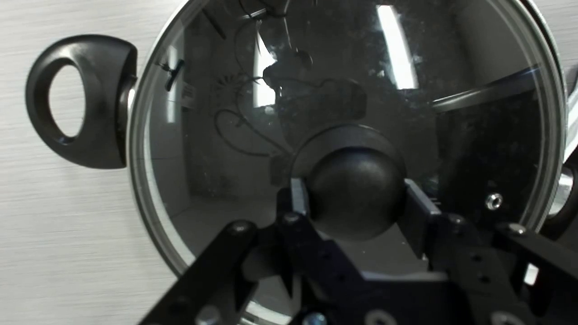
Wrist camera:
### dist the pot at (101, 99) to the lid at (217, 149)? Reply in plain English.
Just about 8 cm.

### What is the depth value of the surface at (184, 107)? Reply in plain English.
The depth is 19 cm.

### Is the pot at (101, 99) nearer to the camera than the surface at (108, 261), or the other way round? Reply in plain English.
the pot at (101, 99)

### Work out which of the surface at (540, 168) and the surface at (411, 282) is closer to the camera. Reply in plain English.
Pretty sure it's the surface at (411, 282).

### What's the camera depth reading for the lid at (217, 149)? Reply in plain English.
About 19 cm.

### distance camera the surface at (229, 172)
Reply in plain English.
20 cm, roughly.

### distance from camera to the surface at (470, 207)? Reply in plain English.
It's about 19 cm away.

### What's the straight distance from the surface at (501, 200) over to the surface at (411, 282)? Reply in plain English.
It's about 13 cm.

